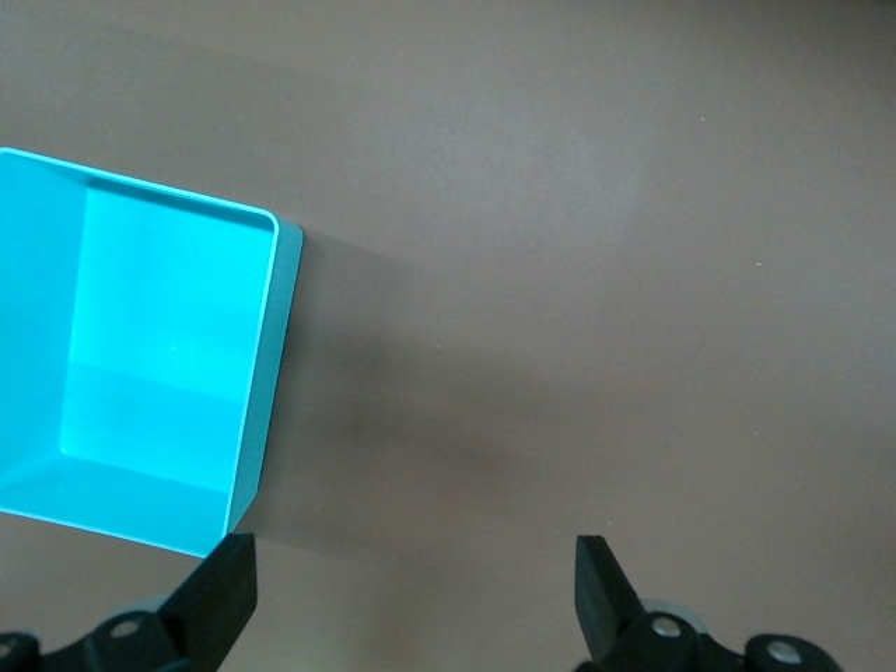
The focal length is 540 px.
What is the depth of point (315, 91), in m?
0.520
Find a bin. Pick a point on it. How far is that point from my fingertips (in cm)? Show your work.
Where the fingertips would meet: pixel (418, 547), depth ≈ 16.4 cm
Bin: pixel (139, 363), depth ≈ 56.9 cm
Ahead = object depth − fingertip depth = 56.9 − 16.4 = 40.5 cm
Right of the fingertips ≈ -32.0 cm
Down from the fingertips ≈ -4.0 cm
Straight-line distance = √(ahead² + right² + down²) = √(40.5² + (-32.0)² + (-4.0)²) = 51.8 cm
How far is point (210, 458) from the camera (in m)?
0.585
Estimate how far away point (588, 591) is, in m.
0.135
